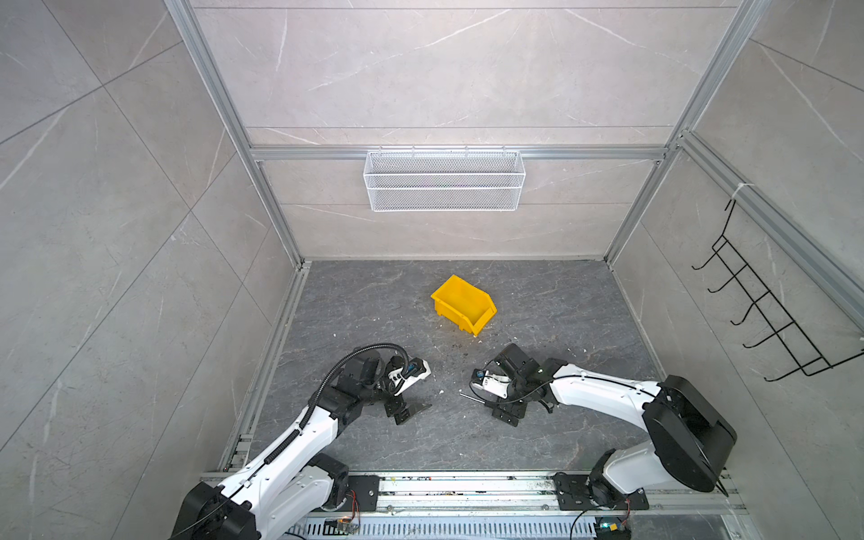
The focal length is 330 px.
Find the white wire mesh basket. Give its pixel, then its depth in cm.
(385, 173), 94.2 cm
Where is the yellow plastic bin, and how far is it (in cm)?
(458, 300), 109.3 cm
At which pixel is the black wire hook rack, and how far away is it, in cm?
(810, 361), 59.3 cm
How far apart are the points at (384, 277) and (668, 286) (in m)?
0.903
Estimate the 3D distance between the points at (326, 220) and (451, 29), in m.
0.679
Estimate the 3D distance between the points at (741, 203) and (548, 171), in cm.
46.7
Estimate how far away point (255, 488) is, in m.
0.434
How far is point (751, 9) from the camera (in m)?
0.696
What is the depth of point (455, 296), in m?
1.092
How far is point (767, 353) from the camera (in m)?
0.693
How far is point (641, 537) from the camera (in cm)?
70.0
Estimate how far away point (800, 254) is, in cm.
59.5
